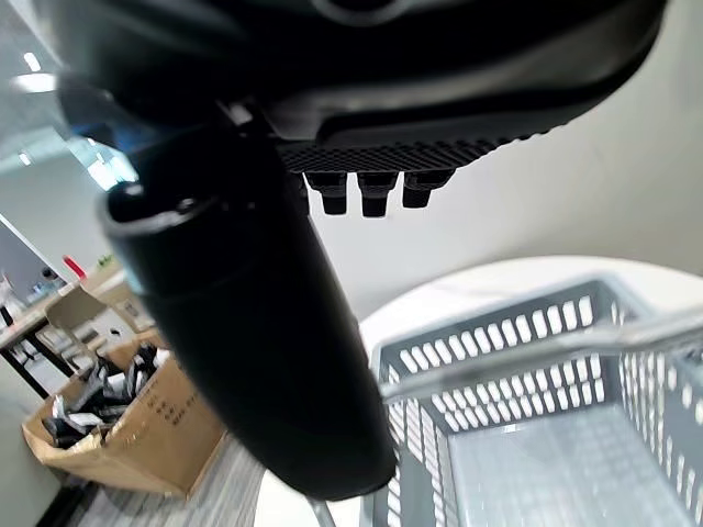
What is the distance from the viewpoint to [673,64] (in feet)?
1.731

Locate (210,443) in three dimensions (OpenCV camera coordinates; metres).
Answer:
(-0.517, 0.624, 1.224)

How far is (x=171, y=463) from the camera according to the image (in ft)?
3.634

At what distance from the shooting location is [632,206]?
2.121 ft

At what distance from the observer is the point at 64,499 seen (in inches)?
52.23

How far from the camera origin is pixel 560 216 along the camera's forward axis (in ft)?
2.212

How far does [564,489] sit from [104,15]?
0.489 m

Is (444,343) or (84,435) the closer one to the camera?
(444,343)

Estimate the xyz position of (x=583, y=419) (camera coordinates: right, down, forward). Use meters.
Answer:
(0.277, 0.174, 0.394)

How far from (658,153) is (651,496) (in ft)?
1.899

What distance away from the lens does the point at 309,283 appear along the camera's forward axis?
0.061 meters

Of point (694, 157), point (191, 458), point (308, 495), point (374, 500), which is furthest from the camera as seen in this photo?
point (191, 458)

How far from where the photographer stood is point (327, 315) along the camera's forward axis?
64 mm

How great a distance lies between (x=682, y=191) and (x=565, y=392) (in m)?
0.521

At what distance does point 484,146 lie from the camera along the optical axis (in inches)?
2.90

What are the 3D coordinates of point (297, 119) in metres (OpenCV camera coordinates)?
(-0.009, -0.025, 0.054)

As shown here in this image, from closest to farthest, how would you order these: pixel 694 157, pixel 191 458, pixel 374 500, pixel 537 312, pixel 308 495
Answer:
pixel 308 495 < pixel 374 500 < pixel 537 312 < pixel 694 157 < pixel 191 458

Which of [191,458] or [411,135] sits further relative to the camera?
[191,458]

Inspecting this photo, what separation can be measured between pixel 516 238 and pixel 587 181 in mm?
158

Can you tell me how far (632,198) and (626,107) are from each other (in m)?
0.171

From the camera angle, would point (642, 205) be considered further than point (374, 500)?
Yes

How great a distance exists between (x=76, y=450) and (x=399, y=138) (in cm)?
148.4

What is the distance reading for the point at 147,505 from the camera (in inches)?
46.84
